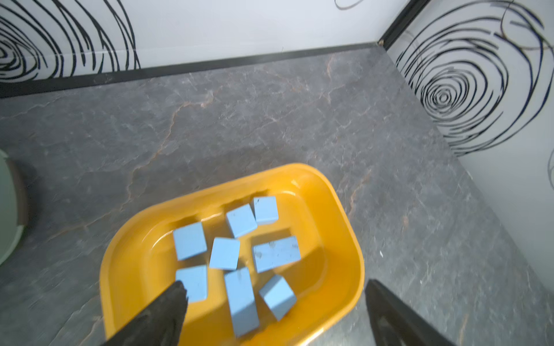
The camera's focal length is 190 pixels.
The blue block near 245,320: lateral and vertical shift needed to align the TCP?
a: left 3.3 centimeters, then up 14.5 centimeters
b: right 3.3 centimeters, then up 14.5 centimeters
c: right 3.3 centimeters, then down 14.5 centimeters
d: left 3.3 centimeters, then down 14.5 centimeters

d

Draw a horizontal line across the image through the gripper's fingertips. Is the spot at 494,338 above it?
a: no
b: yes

a

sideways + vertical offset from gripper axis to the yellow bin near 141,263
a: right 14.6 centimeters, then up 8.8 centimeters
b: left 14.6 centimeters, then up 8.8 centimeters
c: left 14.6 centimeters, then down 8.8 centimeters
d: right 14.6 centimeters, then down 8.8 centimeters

c

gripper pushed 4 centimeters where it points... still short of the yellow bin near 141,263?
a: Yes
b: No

a

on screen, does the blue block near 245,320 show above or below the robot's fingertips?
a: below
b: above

a

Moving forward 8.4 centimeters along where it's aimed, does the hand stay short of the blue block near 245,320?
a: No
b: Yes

a

